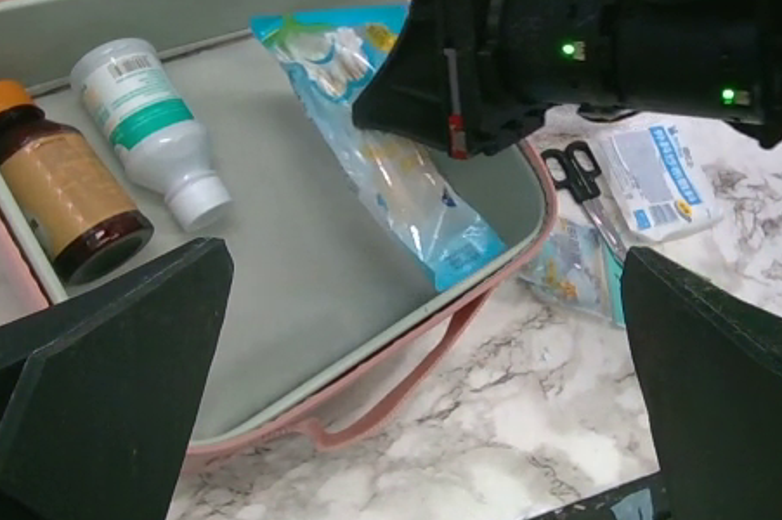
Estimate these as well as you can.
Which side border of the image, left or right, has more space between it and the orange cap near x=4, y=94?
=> Right
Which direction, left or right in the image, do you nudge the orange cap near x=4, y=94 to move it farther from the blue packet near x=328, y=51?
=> Left
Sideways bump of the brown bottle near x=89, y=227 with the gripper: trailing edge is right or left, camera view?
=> Right
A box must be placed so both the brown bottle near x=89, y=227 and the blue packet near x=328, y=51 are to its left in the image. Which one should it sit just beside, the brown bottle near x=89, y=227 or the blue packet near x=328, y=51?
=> The blue packet
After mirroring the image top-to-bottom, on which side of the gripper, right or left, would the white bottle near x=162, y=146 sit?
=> Left
